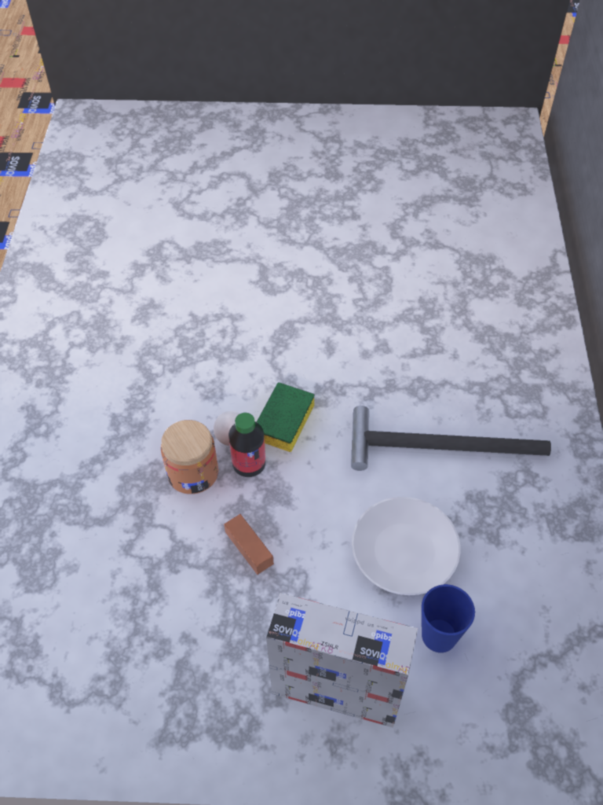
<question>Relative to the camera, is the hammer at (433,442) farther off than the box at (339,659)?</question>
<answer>Yes.</answer>
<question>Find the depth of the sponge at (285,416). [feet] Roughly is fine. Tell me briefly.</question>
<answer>Approximately 5 feet.</answer>
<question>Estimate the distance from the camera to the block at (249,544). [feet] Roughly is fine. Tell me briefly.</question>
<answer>About 4 feet from the camera.</answer>
